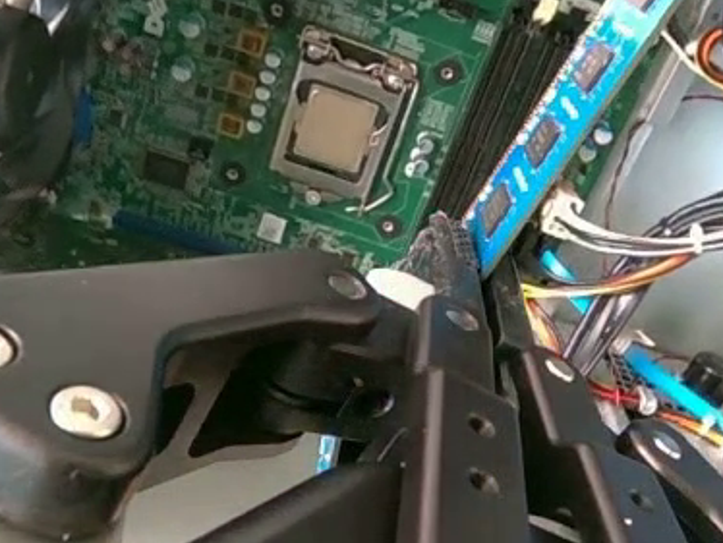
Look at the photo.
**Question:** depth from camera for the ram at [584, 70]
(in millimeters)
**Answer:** around 158 millimeters

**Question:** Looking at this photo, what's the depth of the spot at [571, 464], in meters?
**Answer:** around 0.101 meters

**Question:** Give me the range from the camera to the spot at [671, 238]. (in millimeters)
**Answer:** around 301 millimeters

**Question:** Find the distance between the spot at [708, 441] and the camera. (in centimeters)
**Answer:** around 32.9 centimeters

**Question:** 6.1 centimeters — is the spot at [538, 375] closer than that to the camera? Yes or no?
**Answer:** no

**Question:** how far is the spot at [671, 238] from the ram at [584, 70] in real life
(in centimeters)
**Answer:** around 16.5 centimeters

